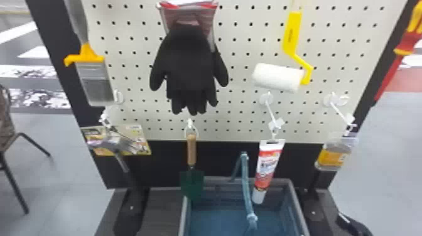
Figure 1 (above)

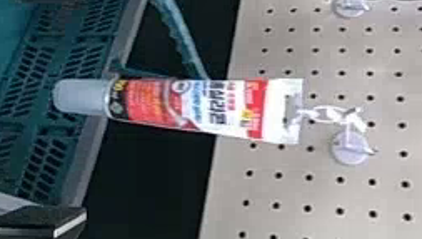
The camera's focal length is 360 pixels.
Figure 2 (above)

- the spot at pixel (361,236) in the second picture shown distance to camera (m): 0.315
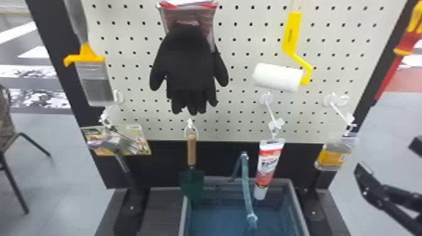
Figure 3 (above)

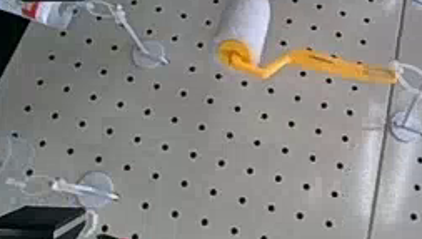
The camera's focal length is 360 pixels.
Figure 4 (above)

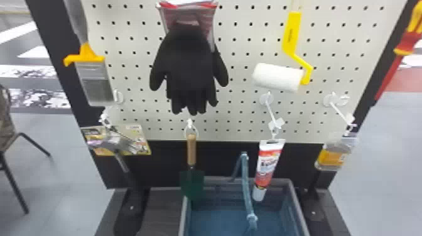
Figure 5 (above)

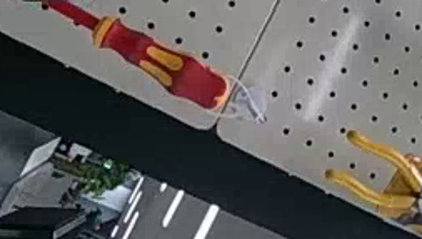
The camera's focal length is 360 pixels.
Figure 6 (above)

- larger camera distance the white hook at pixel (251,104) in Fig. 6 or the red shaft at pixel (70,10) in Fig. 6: white hook
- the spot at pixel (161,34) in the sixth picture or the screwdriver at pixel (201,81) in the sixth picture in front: screwdriver at pixel (201,81) in the sixth picture
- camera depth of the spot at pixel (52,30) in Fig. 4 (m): 0.411
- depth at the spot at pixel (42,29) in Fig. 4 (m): 0.412
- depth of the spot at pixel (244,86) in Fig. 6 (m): 0.366
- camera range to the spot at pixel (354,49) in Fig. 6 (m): 0.379
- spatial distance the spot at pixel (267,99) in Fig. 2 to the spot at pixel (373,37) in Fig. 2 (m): 0.192
